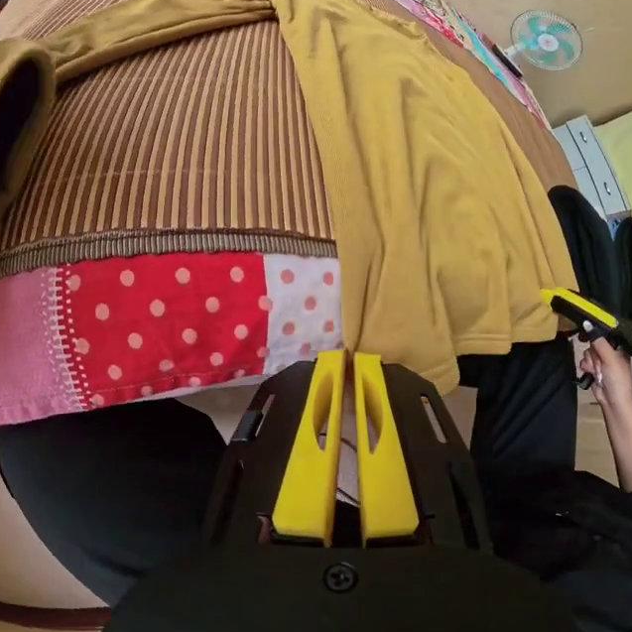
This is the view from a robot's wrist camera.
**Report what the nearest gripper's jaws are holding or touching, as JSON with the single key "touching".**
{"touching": "mustard-yellow garment"}

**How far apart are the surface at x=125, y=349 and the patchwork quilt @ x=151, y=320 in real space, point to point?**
approximately 2.5 centimeters

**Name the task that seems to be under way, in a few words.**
folding or arranging a garment

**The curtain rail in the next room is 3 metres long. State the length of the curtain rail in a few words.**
3 metres

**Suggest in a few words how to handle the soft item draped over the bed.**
grip the edges and lift gently

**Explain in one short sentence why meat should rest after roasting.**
Resting lets the juices settle back through the meat so it stays moist when cut.

